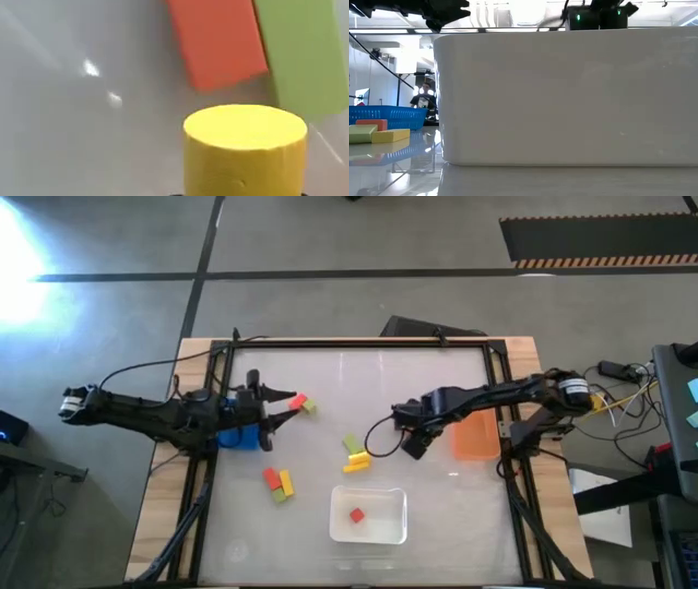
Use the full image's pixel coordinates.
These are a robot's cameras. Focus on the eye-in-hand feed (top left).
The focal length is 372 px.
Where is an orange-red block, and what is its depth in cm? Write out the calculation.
Position in the image: (211, 18)
Edge pixels: (172, 22), (251, 3)
Span in pixels = √((251 - 172)² + (22 - 3)²) = 81 px
True span ≈ 3.0 cm
Distance = focal length · true span / span in pixels = 372 · 3.0 / 81 = 13.8 cm
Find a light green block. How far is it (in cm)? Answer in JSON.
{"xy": [305, 34], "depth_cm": 14.2}
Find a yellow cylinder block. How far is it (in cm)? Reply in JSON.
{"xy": [244, 190], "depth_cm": 8.0}
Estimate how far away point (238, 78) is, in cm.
14.5
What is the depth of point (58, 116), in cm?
15.7
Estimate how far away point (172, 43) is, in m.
0.153
